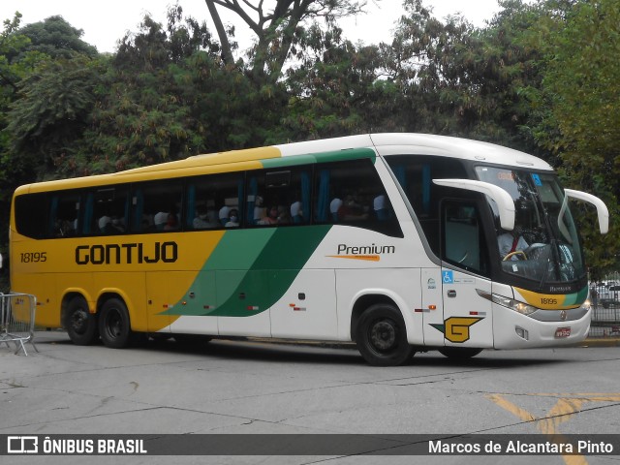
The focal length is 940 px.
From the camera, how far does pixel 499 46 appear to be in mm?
28594

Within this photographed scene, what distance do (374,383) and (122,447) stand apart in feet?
15.9

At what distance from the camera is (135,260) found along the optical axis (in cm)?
1931

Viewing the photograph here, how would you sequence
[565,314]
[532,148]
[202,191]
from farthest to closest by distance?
[532,148] → [202,191] → [565,314]

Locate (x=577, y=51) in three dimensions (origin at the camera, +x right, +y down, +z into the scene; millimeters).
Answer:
(6273, -4231, 21938)

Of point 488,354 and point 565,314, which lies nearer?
point 565,314

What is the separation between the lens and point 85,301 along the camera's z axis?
2069 cm

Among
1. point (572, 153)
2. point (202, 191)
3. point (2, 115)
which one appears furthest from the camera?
point (2, 115)

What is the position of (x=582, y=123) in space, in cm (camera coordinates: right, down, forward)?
(643, -257, 2209)

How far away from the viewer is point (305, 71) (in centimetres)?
2995

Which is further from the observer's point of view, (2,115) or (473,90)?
(2,115)

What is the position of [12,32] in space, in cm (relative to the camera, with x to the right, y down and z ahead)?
(-1391, -934, 4375)

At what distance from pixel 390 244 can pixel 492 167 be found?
2.01m

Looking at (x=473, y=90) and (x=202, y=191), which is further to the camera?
(x=473, y=90)

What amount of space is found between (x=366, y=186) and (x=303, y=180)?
141 cm

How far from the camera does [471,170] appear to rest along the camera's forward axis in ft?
47.0

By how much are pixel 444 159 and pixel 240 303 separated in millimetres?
4964

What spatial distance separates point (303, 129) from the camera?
2839 cm

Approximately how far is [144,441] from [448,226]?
7.14m

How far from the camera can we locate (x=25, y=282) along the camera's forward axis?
72.0 feet

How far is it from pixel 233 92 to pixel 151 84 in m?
2.72

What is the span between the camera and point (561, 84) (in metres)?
22.6

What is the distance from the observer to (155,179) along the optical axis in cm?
1905
